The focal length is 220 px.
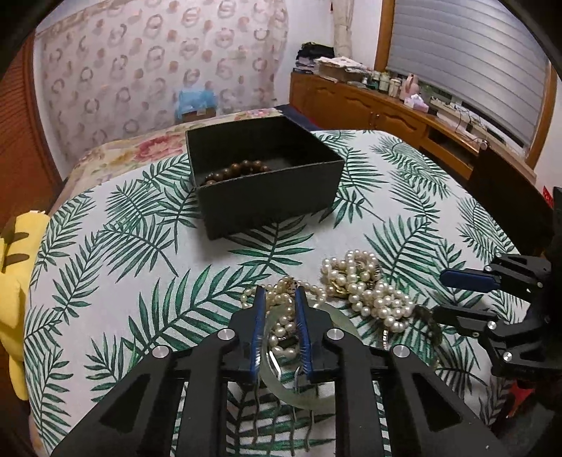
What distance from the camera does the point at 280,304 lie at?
0.13 m

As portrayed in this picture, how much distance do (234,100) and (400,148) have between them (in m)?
1.89

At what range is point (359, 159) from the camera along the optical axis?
0.981ft

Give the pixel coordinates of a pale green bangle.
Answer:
(302, 397)

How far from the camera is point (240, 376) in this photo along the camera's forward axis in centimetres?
6.3

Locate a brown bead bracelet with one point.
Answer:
(239,168)

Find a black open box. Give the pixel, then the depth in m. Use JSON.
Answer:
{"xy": [270, 190], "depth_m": 0.166}

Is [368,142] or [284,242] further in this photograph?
[368,142]

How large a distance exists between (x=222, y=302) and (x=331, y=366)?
0.10 meters

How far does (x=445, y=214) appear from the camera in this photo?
9.23 inches

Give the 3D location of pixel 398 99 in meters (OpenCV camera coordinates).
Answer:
(0.885, -1.058, 1.203)

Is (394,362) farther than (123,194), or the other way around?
(123,194)

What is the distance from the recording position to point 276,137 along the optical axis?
0.849 ft

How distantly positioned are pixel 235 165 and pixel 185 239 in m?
0.11

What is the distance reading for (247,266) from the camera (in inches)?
6.58

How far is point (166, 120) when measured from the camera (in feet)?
5.08

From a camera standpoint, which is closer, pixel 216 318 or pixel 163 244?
pixel 216 318

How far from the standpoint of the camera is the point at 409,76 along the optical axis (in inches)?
39.61

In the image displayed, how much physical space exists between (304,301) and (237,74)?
2.15m

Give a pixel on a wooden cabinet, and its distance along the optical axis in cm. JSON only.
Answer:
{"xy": [369, 105], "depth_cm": 121.6}

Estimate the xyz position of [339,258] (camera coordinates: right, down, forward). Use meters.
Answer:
(0.049, 0.016, 0.177)

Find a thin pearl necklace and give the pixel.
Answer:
(280,331)
